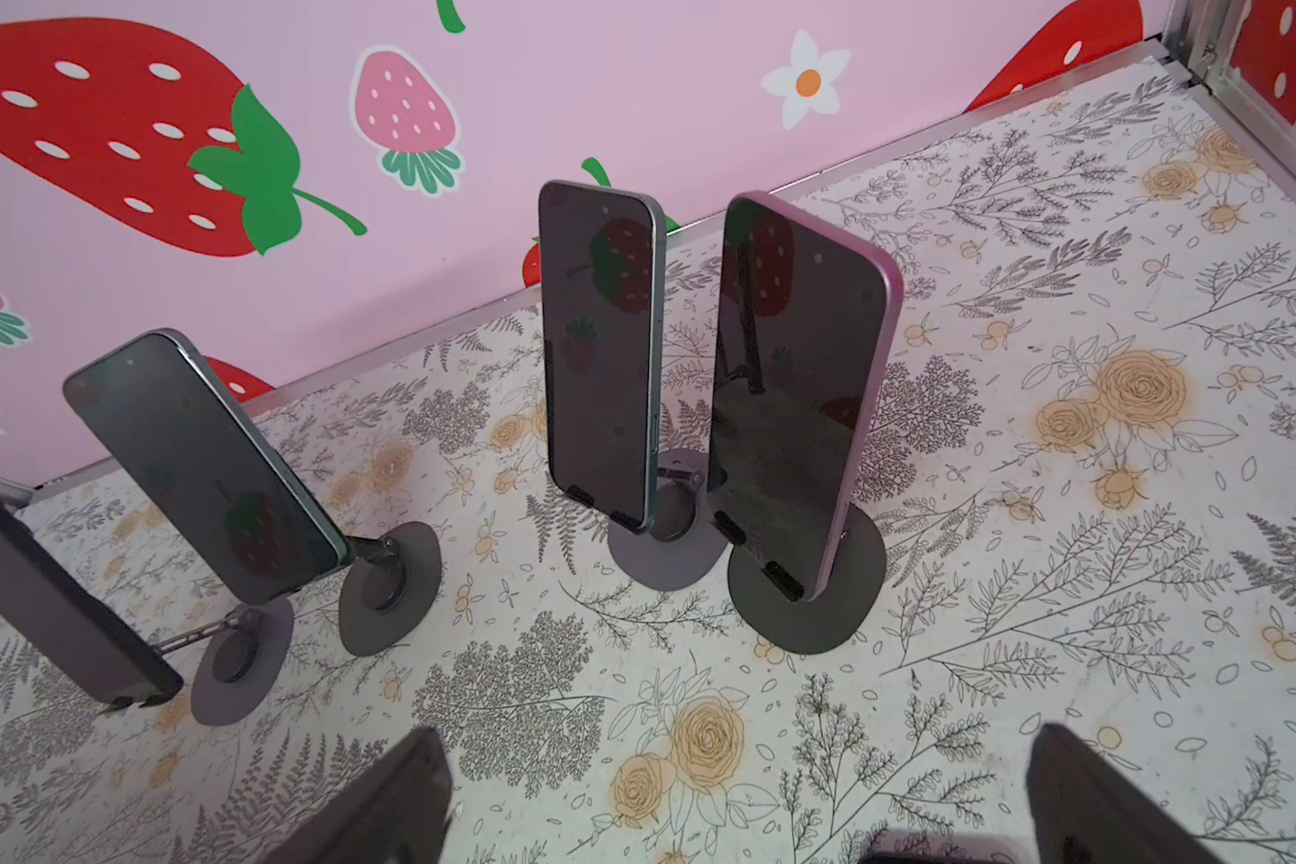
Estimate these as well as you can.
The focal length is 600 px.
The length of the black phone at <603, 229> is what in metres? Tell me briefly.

0.145 meters end to end.

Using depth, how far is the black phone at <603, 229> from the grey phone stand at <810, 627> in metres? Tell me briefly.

Roughly 0.206 meters in a straight line.

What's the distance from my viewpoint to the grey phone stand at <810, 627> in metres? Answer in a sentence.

I'd say 0.307 meters.

